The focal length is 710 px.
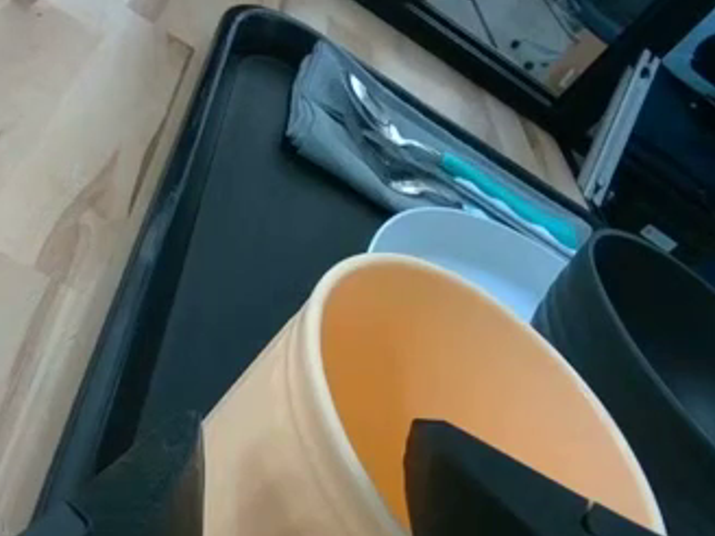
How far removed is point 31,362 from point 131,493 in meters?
0.153

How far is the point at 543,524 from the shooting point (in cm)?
7.2

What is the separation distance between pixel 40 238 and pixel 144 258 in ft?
0.128

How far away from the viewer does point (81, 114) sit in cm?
32.5

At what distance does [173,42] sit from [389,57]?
233mm

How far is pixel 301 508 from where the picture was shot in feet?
0.374

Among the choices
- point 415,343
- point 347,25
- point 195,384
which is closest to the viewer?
point 415,343

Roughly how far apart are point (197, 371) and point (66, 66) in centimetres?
20.0

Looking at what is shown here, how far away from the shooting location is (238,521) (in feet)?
0.393

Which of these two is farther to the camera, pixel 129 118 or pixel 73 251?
pixel 129 118

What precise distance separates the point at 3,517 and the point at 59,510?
0.395 ft

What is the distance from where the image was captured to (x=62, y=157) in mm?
291

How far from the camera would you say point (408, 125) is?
0.483 m

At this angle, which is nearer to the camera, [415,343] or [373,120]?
[415,343]

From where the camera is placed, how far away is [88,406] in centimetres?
19.4

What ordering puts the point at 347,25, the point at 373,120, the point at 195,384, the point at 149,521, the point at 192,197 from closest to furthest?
the point at 149,521 < the point at 195,384 < the point at 192,197 < the point at 373,120 < the point at 347,25

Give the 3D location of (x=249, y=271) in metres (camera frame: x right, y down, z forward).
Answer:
(-0.047, 0.001, 0.299)

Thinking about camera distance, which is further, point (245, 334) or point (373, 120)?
point (373, 120)

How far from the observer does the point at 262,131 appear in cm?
39.5

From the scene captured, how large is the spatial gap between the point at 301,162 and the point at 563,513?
33.5cm

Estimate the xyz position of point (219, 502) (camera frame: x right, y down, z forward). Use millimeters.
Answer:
(-25, 43, 123)

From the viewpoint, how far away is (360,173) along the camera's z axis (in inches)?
16.04

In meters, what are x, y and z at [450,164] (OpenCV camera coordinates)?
(0.056, -0.065, 0.468)
